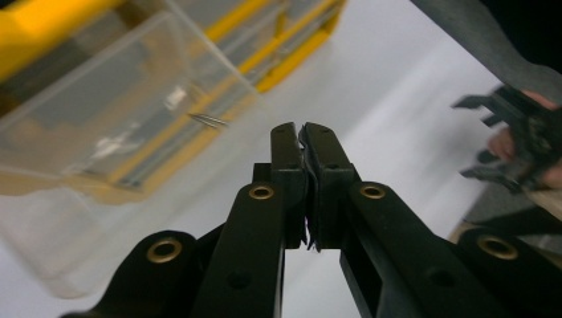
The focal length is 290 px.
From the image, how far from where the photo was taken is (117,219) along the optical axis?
0.392 m

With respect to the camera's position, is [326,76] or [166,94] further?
[326,76]

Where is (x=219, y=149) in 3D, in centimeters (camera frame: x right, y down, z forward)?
(-9.2, -1.5, 42.7)

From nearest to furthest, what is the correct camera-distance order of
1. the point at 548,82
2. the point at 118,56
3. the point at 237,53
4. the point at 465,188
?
the point at 118,56 < the point at 237,53 < the point at 465,188 < the point at 548,82

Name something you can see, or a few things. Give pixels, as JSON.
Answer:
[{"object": "thin metal pin", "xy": [207, 119]}]

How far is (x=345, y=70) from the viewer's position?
47.7cm

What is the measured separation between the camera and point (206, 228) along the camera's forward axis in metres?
0.404

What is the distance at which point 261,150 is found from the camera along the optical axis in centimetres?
43.6

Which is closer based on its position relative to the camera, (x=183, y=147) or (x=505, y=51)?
(x=183, y=147)

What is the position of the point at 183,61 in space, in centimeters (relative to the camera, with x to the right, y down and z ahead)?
(-6.7, -6.7, 19.7)

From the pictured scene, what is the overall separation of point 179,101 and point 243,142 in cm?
16.8

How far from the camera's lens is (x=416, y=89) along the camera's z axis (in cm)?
48.5

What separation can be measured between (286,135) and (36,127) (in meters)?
0.126

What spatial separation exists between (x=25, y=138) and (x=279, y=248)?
15.3cm

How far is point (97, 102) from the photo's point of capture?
162mm

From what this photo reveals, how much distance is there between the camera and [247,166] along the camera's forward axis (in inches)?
16.85

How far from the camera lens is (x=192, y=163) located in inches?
16.48

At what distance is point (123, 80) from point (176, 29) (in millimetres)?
42
